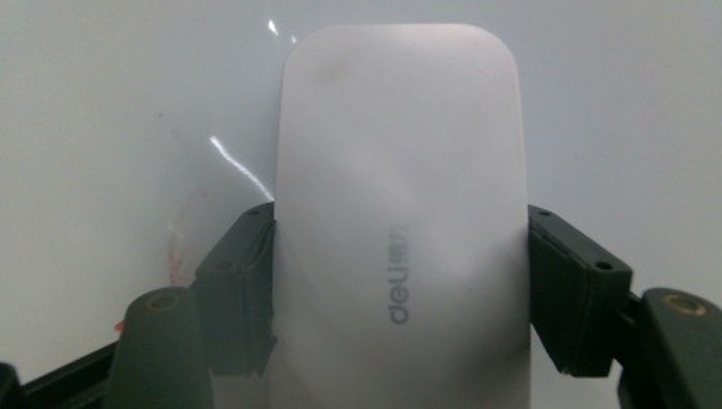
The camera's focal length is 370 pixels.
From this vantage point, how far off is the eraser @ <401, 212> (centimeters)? 8.5 cm
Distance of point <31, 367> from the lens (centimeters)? 11.4 cm
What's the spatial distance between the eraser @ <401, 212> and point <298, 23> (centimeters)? 8.0 cm
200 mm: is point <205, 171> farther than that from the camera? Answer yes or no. no
